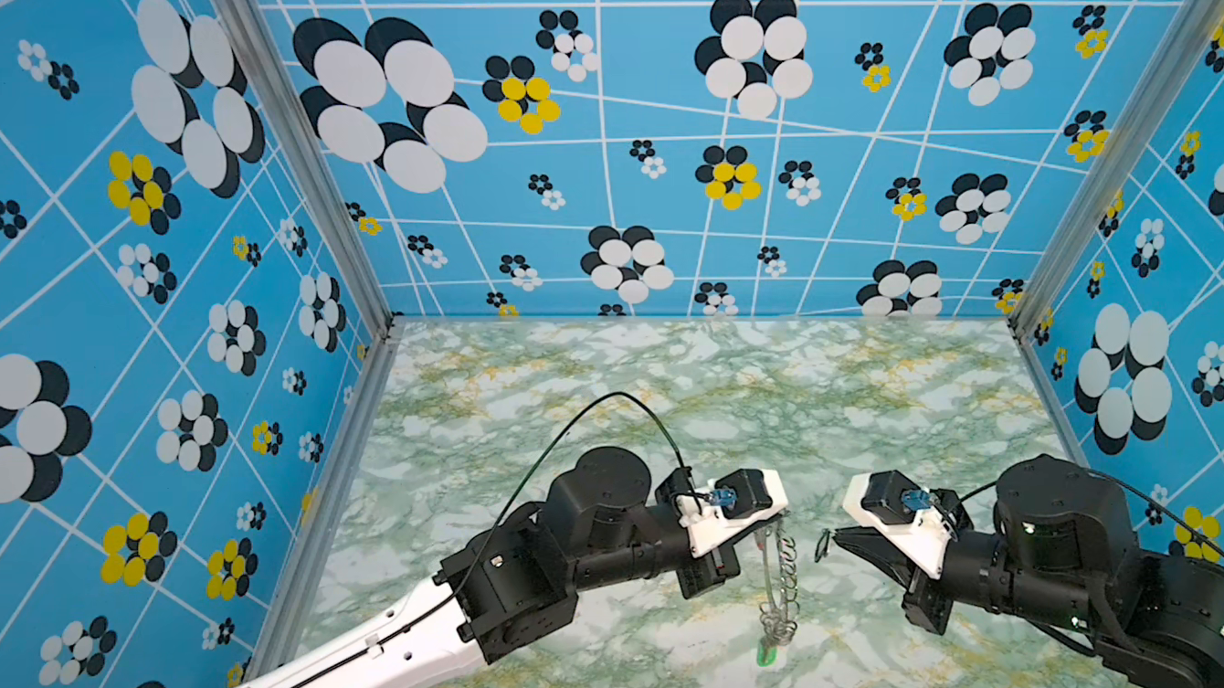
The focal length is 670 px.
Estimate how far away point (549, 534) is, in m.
0.495
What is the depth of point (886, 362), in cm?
116.3
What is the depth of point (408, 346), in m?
1.188
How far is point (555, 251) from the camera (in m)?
1.156
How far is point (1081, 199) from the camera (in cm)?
104.6
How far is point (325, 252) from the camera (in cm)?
108.6
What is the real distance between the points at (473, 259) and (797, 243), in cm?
55.7
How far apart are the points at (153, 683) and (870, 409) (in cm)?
100.8
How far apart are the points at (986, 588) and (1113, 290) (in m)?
0.756
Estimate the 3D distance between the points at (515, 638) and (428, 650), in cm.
5.9
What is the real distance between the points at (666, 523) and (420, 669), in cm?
20.7
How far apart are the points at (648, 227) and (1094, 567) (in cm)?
84.2
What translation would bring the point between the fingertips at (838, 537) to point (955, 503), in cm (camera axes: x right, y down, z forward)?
8.0, -4.2, -6.0
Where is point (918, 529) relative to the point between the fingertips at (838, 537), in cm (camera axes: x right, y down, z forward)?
2.5, -3.5, -12.5
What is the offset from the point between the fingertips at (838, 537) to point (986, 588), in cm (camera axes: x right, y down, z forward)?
7.8, 1.0, -11.6
